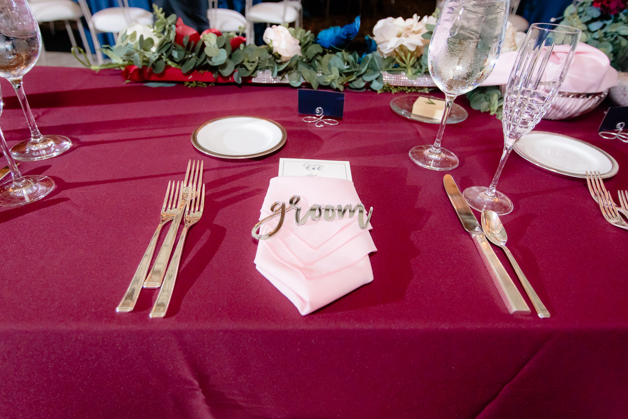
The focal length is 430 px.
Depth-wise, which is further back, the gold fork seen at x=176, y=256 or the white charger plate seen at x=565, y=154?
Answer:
white charger plate
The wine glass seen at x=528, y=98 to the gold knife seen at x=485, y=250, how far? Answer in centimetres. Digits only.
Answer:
20.1
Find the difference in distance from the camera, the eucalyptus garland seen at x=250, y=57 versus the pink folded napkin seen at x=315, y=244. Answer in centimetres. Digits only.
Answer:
46.0
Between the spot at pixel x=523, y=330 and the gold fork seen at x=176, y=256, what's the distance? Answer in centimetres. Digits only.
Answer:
37.0
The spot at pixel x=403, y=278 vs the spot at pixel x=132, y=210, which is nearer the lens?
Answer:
spot at pixel x=403, y=278
